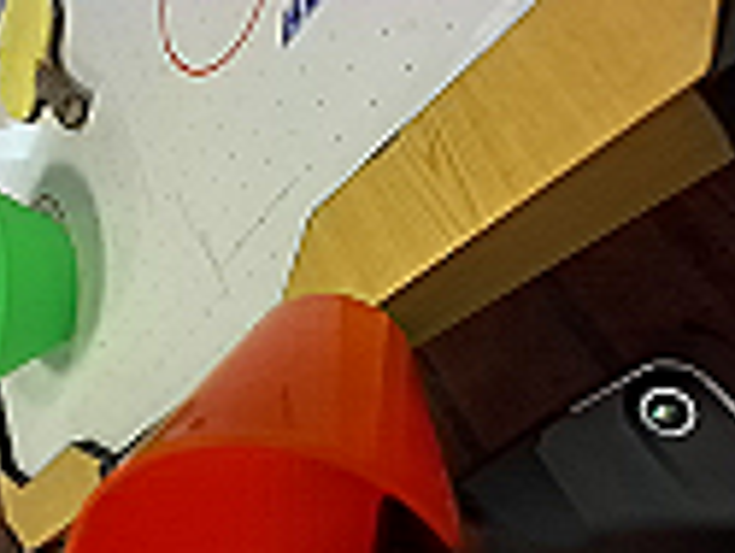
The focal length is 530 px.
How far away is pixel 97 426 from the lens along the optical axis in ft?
1.543

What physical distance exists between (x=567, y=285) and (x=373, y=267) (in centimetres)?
80.0

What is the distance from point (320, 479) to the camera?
0.497 feet

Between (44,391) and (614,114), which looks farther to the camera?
(44,391)

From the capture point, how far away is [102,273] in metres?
0.467

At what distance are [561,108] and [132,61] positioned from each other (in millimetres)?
379

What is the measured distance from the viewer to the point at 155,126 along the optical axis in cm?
41.0

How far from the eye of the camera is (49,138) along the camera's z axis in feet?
1.786

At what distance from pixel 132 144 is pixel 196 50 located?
0.357 feet

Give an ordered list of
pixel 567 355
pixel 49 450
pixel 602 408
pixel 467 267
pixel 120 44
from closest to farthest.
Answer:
pixel 467 267, pixel 120 44, pixel 49 450, pixel 602 408, pixel 567 355

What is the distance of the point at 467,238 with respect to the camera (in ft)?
0.718

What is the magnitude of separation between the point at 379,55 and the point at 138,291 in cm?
27.8

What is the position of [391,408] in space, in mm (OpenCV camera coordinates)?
(5, 29, 117)

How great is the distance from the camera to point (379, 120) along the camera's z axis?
0.883 ft

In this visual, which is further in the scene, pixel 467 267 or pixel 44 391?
pixel 44 391

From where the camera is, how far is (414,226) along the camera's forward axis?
23.4 cm

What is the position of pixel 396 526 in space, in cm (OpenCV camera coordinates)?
(0.5, 4.1, 8.7)

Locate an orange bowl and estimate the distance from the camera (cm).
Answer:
[279,444], 9.1 cm
